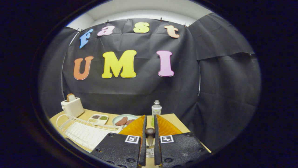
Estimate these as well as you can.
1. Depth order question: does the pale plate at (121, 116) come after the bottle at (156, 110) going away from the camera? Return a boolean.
True
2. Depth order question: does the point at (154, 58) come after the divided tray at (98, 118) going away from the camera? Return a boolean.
True
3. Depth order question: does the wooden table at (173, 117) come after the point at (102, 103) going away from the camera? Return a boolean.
False
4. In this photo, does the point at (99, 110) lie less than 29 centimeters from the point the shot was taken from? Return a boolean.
False
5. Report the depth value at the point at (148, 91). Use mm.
Approximately 689 millimeters.
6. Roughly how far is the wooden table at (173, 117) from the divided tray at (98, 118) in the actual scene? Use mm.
Best guess: 606 millimeters.
